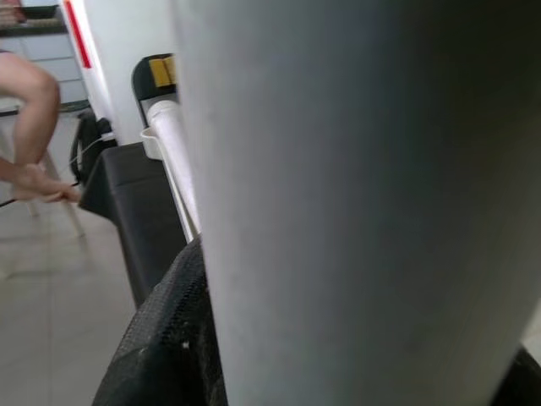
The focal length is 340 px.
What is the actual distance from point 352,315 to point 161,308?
0.109 ft

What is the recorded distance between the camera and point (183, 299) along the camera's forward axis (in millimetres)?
62

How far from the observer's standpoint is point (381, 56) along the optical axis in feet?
0.136

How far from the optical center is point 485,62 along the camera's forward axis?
4.2cm

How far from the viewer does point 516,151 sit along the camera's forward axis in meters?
0.047

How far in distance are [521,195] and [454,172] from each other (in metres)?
0.012

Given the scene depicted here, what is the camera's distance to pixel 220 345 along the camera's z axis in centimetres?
6.1

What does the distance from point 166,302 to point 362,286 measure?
0.035 meters

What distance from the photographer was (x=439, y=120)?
4.4cm

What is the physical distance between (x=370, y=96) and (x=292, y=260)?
26 millimetres

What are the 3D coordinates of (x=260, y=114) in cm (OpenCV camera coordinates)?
(-0.1, -1.2, 4.8)

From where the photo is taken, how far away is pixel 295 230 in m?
0.051

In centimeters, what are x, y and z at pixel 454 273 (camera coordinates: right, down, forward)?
(2.8, 1.1, 5.3)

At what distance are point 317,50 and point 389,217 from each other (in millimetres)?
25

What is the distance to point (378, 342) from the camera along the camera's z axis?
0.187ft

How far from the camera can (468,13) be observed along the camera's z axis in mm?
40

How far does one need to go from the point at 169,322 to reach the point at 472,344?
0.053 meters

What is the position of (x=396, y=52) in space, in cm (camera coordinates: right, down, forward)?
(1.5, -1.8, 4.1)
